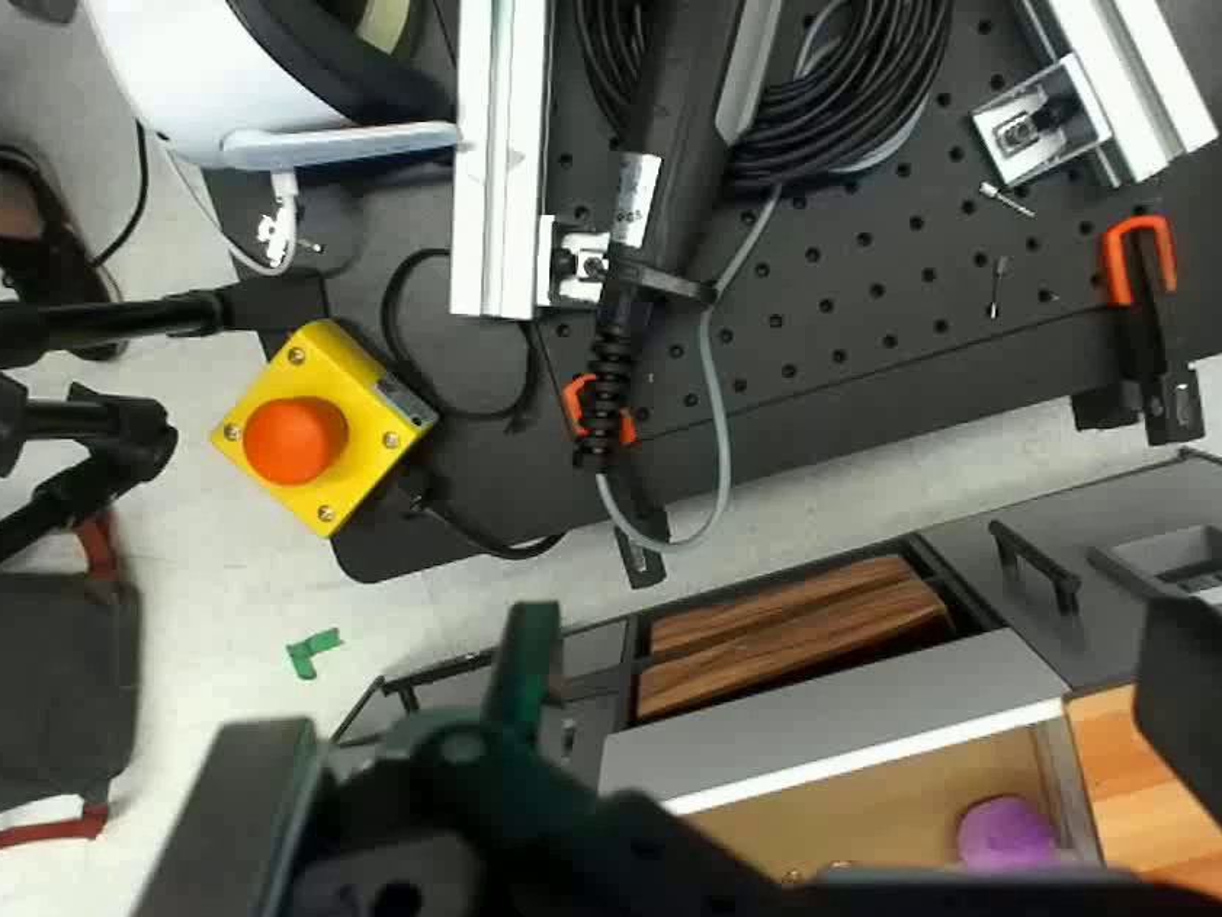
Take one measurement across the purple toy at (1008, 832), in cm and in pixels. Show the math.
Physical size ≈ 7.1 cm
Opposite edges: (958, 839), (1050, 828)
Size in pixels = √((1050 − 958)² + (839 − 828)²) = 93 px
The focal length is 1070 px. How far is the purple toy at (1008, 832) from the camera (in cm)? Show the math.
Depth = focal length × physical size / size in pixels = 1070 × 7.1 / 93 = 81.7 cm
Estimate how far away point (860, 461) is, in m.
1.341
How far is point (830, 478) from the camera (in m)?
1.346
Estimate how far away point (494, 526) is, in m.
0.646
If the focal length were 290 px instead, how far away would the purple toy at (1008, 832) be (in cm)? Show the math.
Depth = focal length × physical size / size in pixels = 290 × 7.1 / 93 = 22.1 cm
